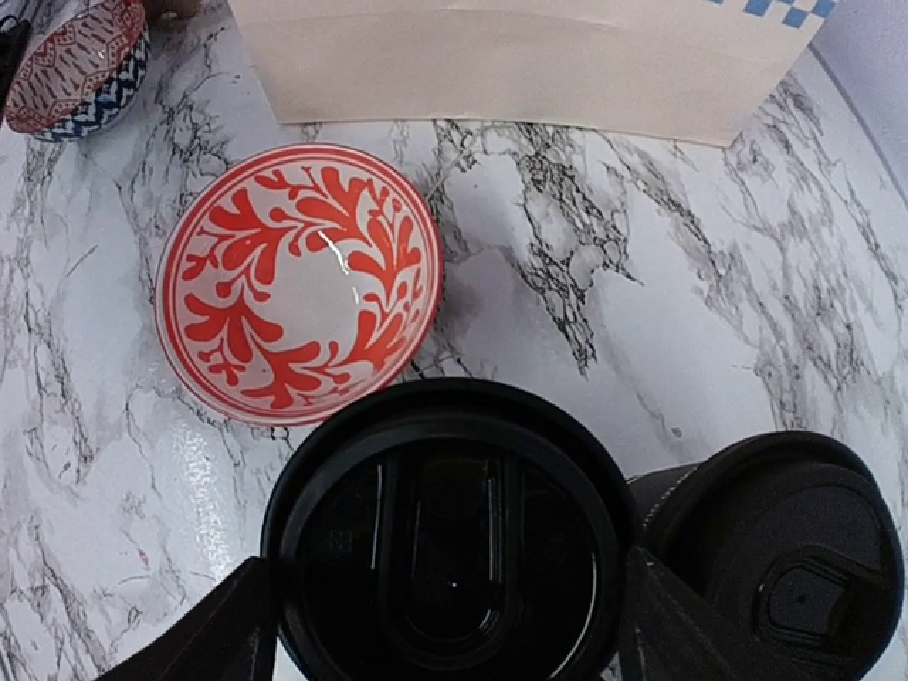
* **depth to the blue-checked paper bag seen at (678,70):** 204 mm.
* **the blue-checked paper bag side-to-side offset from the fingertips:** 120 mm right.
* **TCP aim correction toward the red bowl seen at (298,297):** 67 mm left and 8 mm up.
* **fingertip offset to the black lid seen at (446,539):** 0 mm left, 6 mm up and 8 mm forward.
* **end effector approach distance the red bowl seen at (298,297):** 144 mm.
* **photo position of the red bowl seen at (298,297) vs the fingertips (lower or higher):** Higher.
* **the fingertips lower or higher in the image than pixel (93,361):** Lower.
